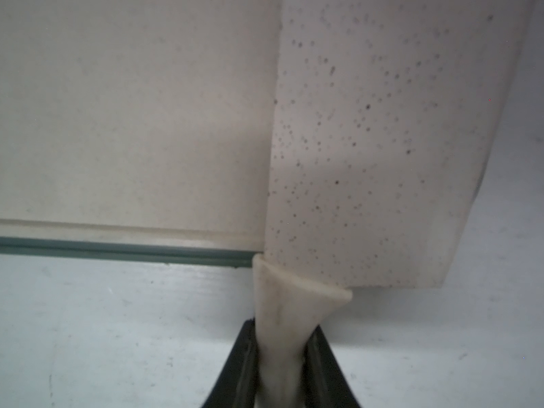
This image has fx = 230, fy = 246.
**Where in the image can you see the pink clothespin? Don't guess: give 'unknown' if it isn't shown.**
unknown

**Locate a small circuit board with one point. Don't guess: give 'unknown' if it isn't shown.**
unknown

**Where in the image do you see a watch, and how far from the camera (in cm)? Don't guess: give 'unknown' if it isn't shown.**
unknown

